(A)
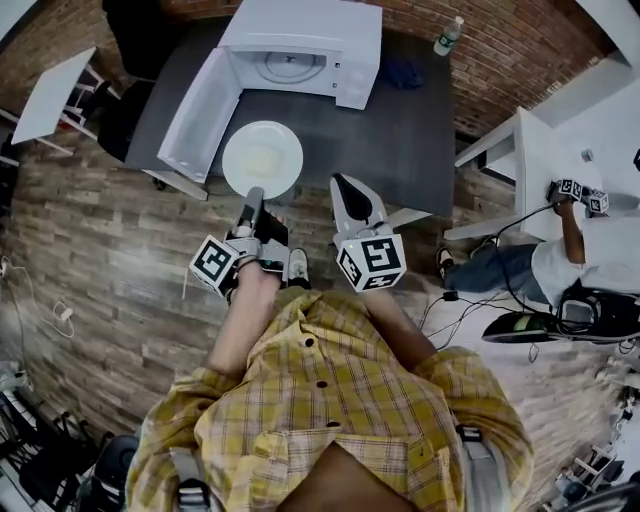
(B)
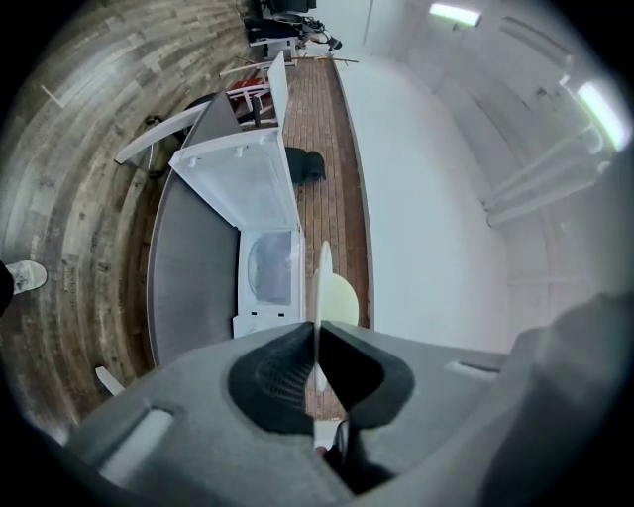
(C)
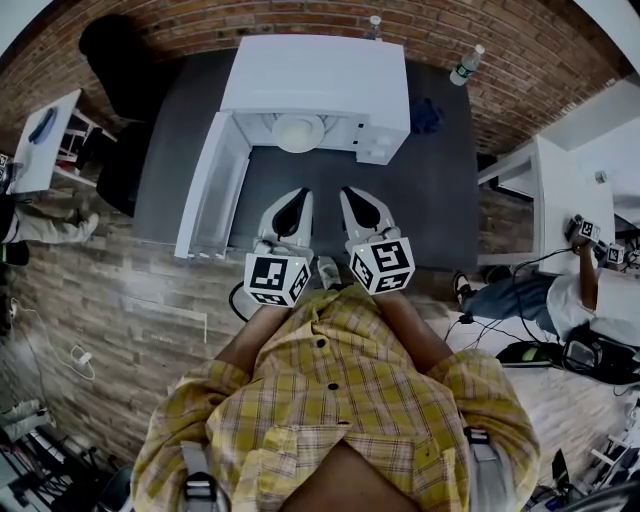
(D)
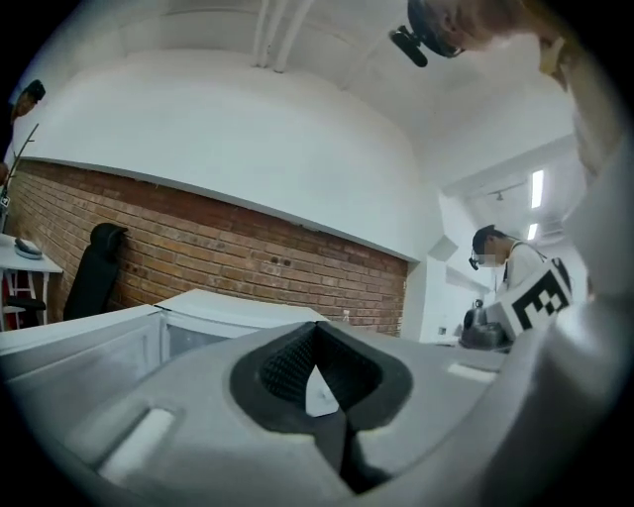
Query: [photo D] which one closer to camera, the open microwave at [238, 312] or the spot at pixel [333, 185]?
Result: the open microwave at [238, 312]
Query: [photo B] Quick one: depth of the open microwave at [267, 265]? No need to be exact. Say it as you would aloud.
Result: fifty-six centimetres
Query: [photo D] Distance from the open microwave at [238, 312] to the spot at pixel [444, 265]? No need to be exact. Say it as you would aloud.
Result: one hundred seventy-six centimetres
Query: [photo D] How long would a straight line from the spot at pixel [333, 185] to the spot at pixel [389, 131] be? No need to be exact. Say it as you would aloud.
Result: one hundred thirty-five centimetres
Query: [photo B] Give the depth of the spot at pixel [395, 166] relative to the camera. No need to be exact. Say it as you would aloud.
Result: one hundred seven centimetres
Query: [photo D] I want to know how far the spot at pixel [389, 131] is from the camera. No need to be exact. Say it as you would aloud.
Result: one hundred thirty-seven centimetres
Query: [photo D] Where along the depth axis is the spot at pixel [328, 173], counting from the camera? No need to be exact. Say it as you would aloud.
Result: eighty-eight centimetres
